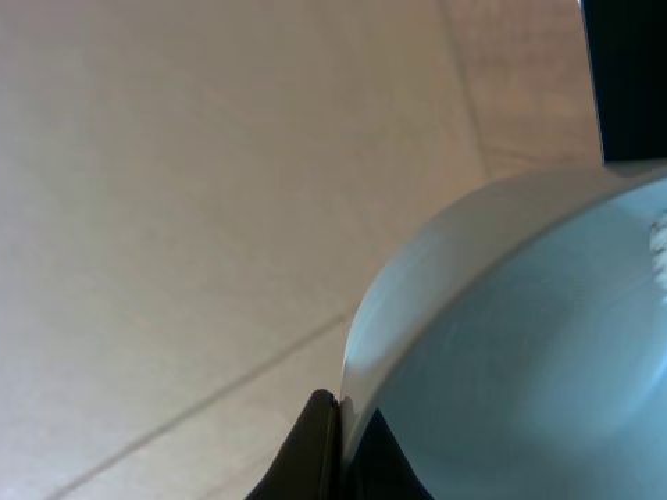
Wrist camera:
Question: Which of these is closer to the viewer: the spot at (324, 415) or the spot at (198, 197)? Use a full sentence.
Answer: Of the spot at (324, 415) and the spot at (198, 197), the one in front from the camera's view is the spot at (324, 415).

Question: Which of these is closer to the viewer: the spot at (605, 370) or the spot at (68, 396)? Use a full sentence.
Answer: Of the spot at (605, 370) and the spot at (68, 396), the one in front from the camera's view is the spot at (605, 370).

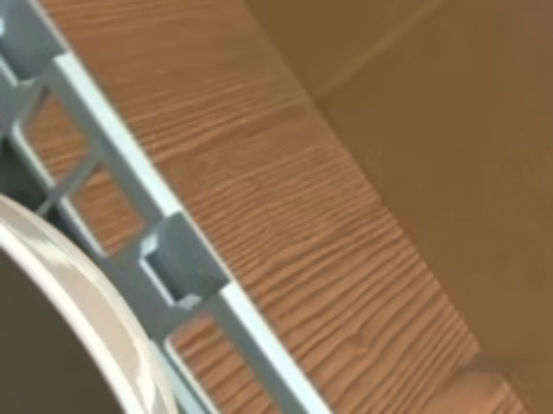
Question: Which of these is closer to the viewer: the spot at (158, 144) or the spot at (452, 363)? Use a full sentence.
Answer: Of the spot at (158, 144) and the spot at (452, 363), the one in front from the camera's view is the spot at (158, 144).

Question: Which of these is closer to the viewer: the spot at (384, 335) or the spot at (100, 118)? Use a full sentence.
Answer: Of the spot at (384, 335) and the spot at (100, 118), the one in front from the camera's view is the spot at (100, 118).

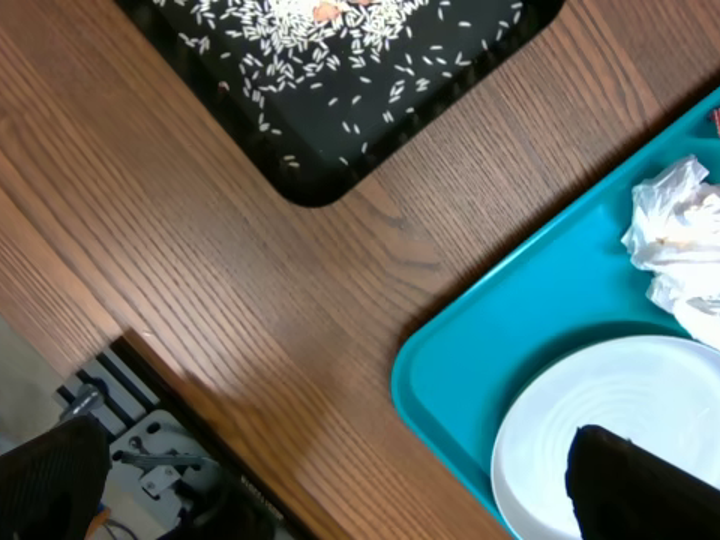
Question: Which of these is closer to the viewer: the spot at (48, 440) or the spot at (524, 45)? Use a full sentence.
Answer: Of the spot at (48, 440) and the spot at (524, 45), the one in front from the camera's view is the spot at (48, 440).

